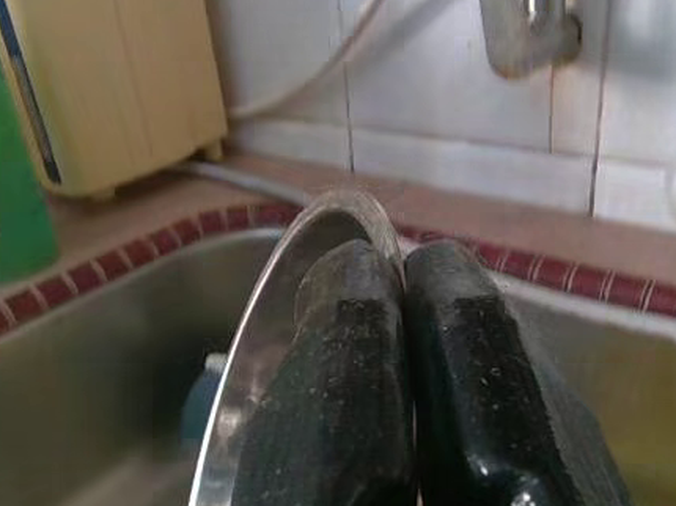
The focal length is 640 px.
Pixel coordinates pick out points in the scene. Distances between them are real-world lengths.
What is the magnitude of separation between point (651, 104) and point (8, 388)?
39.0cm

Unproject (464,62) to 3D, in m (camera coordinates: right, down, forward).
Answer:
(0.082, -0.123, 0.402)

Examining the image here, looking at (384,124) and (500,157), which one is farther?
(384,124)

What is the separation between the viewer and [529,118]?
1.281 feet

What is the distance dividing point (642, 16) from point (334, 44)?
21.6cm

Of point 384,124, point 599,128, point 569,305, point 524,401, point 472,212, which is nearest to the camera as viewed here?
point 524,401

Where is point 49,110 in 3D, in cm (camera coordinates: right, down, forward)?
(-18.7, -9.2, 41.0)

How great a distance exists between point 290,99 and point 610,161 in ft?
0.842

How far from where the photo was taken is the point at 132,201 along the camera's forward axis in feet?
1.579

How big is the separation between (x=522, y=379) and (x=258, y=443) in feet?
0.087

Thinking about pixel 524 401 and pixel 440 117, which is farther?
pixel 440 117

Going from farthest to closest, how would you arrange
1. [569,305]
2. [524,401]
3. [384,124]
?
[384,124] > [569,305] > [524,401]

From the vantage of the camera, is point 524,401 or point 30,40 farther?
point 30,40

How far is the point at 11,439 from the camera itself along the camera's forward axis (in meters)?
0.366

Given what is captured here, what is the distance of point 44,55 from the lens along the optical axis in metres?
0.400

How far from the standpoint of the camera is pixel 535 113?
1.267 ft

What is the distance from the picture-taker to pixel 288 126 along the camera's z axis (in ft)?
1.730

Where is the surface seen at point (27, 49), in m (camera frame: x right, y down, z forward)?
(-0.194, -0.127, 0.395)

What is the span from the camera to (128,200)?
485mm

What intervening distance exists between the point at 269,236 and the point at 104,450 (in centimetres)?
17.3

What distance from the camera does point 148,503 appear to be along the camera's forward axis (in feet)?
1.373

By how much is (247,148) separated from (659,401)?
0.395m

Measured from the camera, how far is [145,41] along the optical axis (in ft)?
1.501
